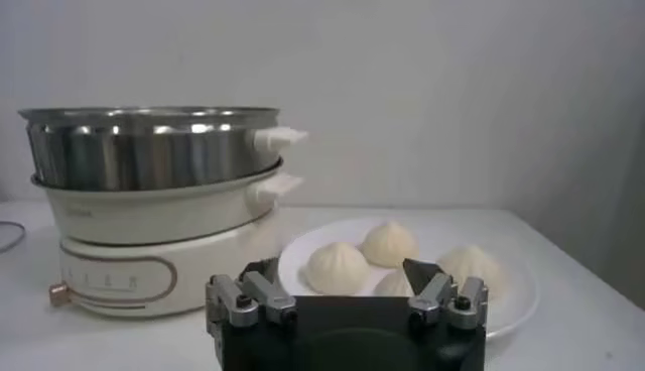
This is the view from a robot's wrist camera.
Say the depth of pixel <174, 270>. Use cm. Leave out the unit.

34.5

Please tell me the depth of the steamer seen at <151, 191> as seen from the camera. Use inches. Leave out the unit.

12.3

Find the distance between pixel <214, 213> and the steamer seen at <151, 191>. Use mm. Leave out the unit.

65

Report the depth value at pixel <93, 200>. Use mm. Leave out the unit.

314

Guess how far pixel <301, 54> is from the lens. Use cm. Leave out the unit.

67.2

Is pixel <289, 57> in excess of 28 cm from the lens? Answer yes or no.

Yes.

